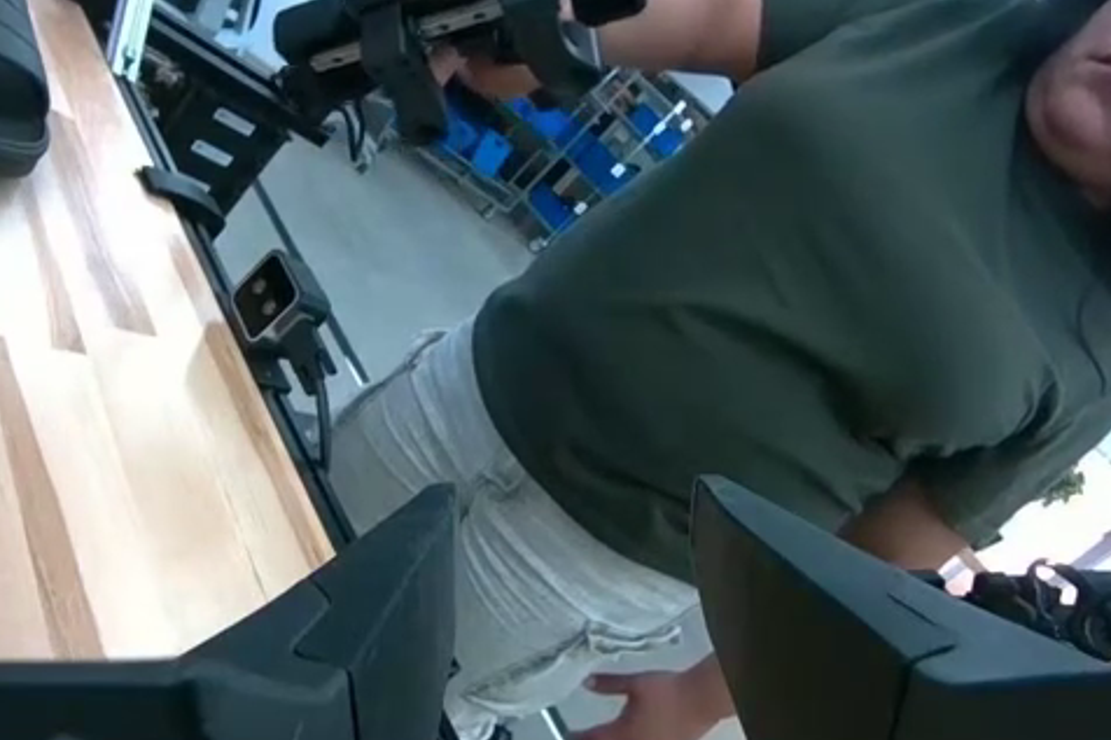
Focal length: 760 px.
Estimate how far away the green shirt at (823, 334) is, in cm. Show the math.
Actual size ~ 40.5 cm
Opposite edges: (641, 561), (1026, 83)
Size in pixels = sqrt((1026 - 641)**2 + (561 - 83)**2) = 614 px
Depth = focal length * actual size / size in pixels = 760 * 40.5 / 614 = 50.1 cm
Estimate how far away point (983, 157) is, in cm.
47.5
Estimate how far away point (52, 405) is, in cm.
28.9
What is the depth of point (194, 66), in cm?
72.9
